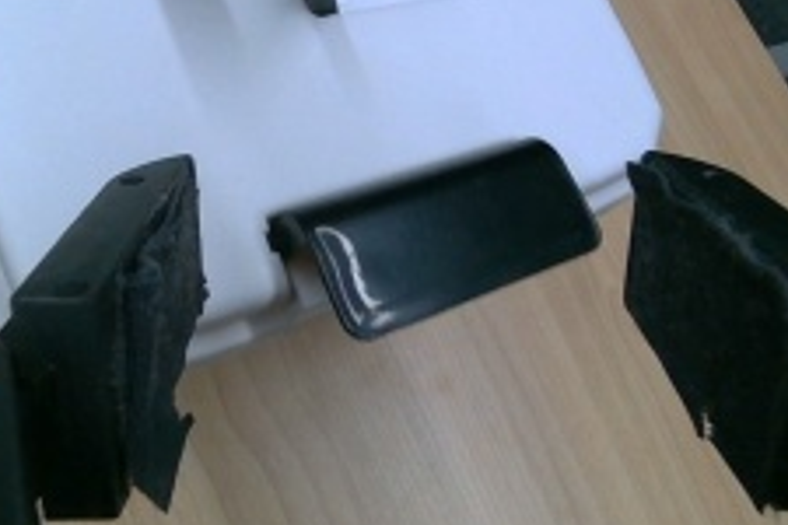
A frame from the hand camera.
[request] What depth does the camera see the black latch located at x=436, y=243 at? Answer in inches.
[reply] ~6.2 inches
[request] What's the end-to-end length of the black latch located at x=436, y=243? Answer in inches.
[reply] ~2.6 inches
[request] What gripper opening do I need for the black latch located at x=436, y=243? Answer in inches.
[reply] ~1.2 inches
